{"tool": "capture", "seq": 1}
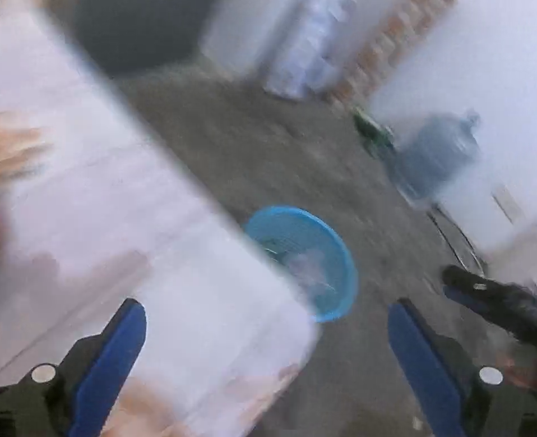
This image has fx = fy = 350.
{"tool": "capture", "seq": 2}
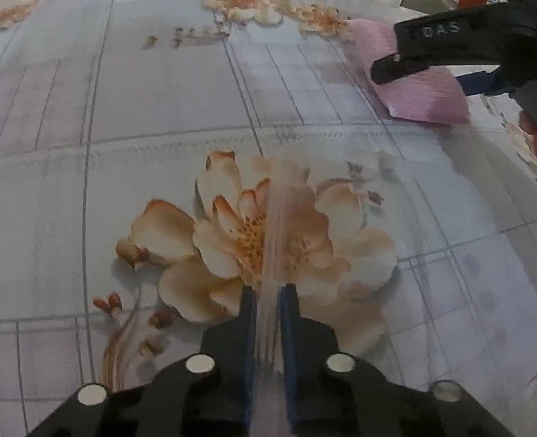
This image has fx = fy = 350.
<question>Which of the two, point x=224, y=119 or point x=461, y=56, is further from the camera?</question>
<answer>Point x=224, y=119.</answer>
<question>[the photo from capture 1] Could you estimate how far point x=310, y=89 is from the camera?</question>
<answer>~144 cm.</answer>
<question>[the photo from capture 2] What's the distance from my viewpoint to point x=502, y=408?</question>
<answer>~13 cm.</answer>
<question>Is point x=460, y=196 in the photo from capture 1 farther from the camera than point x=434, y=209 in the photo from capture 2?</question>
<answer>Yes.</answer>
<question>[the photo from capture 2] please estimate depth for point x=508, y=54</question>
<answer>~13 cm.</answer>
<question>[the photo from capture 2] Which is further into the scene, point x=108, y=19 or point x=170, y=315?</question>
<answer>Point x=108, y=19.</answer>
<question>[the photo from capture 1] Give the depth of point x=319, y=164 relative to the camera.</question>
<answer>~118 cm.</answer>
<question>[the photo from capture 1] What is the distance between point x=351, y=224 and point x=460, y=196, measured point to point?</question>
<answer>~71 cm.</answer>
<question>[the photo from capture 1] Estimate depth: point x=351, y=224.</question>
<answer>~108 cm.</answer>
